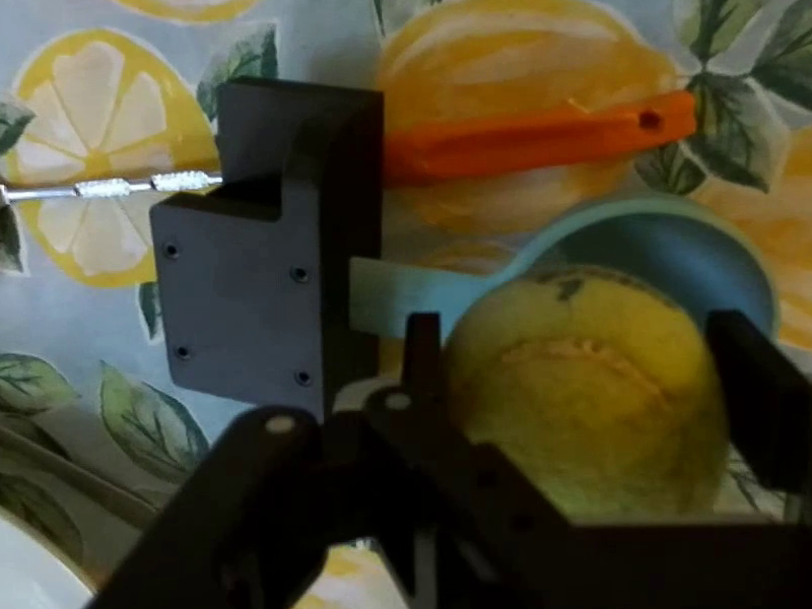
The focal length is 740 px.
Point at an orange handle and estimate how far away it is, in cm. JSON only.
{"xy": [489, 146], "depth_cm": 20.2}
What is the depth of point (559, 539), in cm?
8.4
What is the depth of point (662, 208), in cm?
17.6
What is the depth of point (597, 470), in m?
0.132
